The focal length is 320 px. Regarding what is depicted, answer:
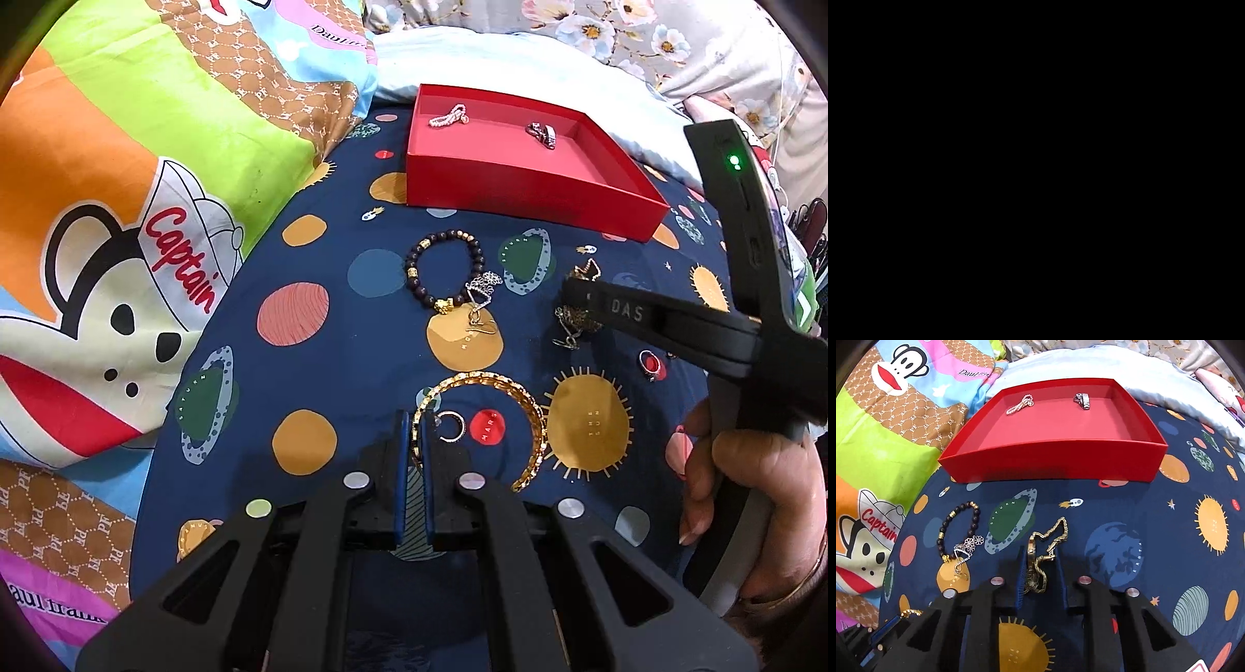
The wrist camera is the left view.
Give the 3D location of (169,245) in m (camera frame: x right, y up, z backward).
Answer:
(-0.156, 0.058, -0.154)

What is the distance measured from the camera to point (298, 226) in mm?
235

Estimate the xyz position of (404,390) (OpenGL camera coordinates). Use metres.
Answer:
(-0.006, -0.030, -0.170)

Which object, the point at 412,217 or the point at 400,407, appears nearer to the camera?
the point at 400,407

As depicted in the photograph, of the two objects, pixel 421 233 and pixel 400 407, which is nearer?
pixel 400 407

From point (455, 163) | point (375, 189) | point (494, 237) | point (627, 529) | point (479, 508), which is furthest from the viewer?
point (375, 189)

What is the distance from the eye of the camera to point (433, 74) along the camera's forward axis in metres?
0.376

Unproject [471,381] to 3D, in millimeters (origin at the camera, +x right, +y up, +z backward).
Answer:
(26, -21, -141)

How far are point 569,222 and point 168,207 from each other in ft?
1.001

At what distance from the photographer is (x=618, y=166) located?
27.5 centimetres

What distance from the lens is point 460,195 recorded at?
0.234 m

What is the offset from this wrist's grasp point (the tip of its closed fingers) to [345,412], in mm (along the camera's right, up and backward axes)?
(-36, -5, -31)

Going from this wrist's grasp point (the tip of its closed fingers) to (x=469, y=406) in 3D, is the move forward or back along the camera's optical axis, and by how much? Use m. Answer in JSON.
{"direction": "forward", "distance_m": 0.036}

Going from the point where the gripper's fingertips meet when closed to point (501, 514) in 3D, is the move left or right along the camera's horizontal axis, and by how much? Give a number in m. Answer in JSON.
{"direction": "right", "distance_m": 0.019}

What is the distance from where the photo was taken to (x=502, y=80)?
1.305ft

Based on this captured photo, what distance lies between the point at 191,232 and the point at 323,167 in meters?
0.171

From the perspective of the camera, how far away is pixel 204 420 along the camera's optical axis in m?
0.153

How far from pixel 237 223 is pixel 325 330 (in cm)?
11.4

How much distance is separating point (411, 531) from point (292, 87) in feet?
1.489

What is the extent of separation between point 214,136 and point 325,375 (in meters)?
0.196

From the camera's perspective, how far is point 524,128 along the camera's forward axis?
35.9 cm

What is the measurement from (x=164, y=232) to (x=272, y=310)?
9.3 cm

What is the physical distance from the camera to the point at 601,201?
21.7 centimetres

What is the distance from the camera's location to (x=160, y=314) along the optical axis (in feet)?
0.533

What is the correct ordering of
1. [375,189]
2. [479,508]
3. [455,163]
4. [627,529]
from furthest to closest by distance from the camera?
[375,189] > [455,163] > [627,529] > [479,508]

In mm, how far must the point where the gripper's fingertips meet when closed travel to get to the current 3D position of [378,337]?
68
